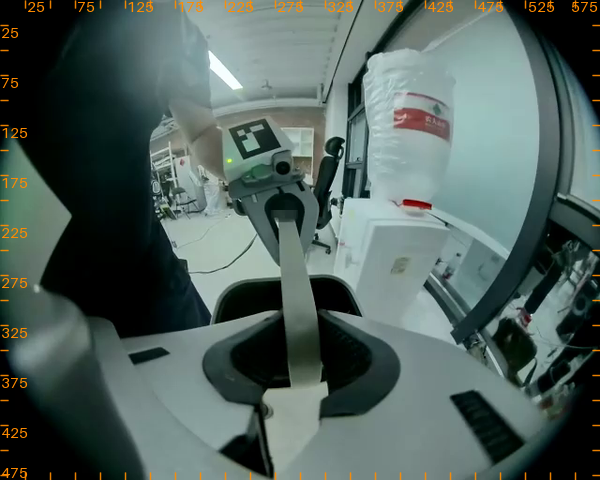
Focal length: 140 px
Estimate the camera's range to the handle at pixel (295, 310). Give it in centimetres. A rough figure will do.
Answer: 10
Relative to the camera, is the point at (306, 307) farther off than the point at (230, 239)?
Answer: no
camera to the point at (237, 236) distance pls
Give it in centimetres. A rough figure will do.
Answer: 201
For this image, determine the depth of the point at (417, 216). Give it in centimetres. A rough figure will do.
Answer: 34
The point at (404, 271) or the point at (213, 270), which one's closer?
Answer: point at (404, 271)
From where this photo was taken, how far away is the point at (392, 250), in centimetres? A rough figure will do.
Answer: 35
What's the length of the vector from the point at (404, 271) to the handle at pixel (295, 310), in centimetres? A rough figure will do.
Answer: 44
